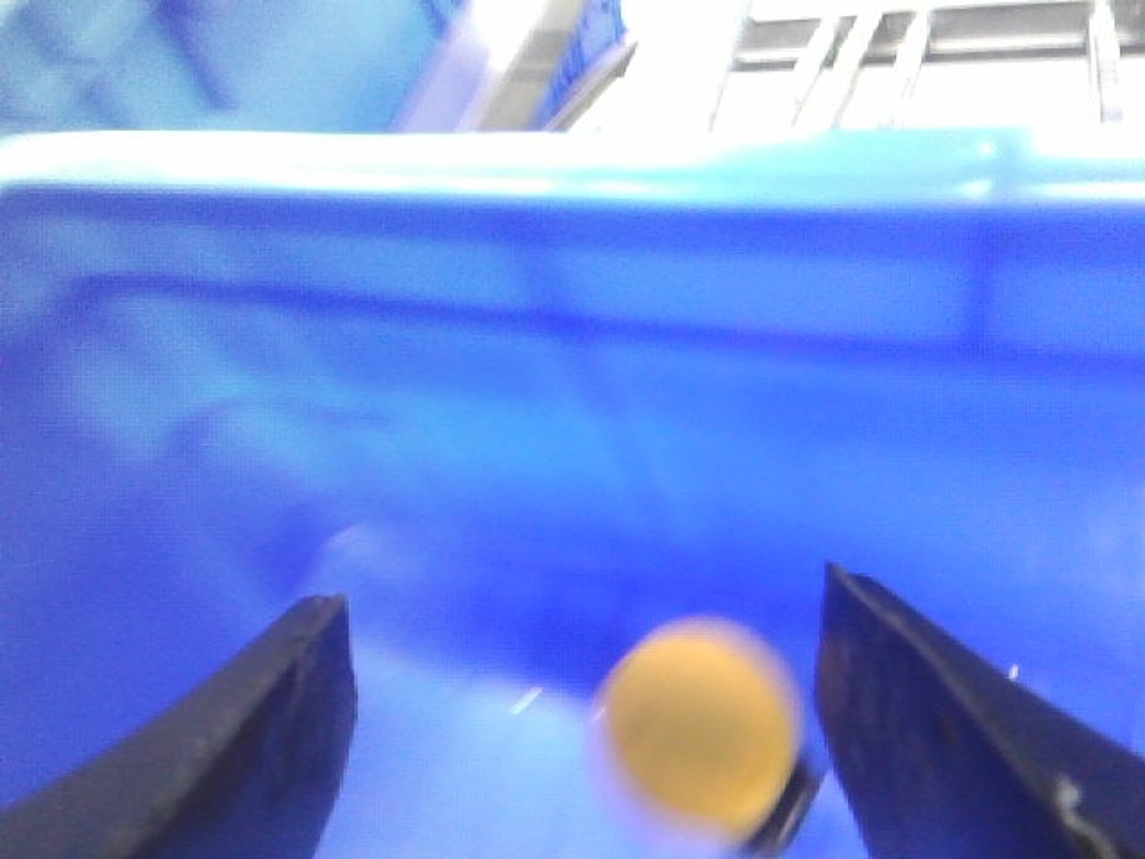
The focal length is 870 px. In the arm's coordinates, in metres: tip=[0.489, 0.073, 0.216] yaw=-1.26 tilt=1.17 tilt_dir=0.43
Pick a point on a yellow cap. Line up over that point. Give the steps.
Yellow cap: at (698, 705)
Where the gripper would land: (666, 800)
Gap right in the picture ≈ 0.007 m
Gap up in the picture ≈ 0.017 m
Picture right, in the arm's axes = (cos(yaw), sin(yaw)) = (cos(-1.26), sin(-1.26)) = (0.306, -0.952)
Picture up, in the arm's axes = (-sin(yaw), cos(yaw)) = (0.952, 0.306)
Move = gap right × picture right + gap up × picture up = 0.007 × (0.306, -0.952) + 0.017 × (0.952, 0.306) = (0.018, -0.001) m
Target = tip + move = (0.489, 0.073) + (0.018, -0.001) = (0.507, 0.072) m
Distance to move = √(0.018² + (-0.001)²) = 0.018 m
Lined up before moving (within 0.02 m)? 0.018 < 0.02, so yes
